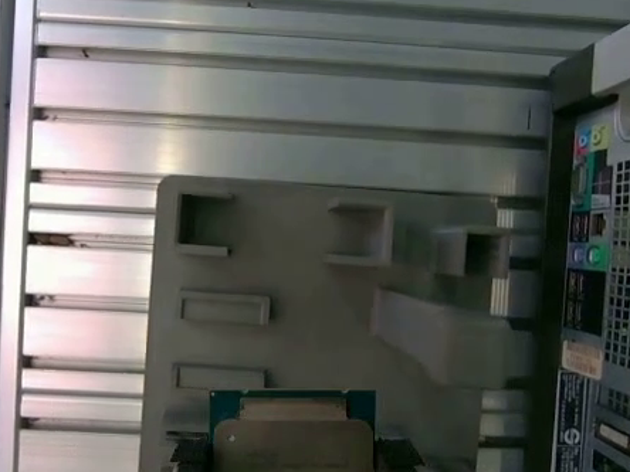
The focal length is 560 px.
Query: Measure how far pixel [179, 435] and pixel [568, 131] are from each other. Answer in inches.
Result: approximately 12.0 inches
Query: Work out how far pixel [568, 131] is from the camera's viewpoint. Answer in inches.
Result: approximately 14.4 inches
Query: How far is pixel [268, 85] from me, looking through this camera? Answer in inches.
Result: approximately 14.2 inches
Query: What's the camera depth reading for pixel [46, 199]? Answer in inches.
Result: approximately 13.4 inches
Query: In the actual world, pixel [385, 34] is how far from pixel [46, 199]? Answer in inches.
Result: approximately 9.5 inches
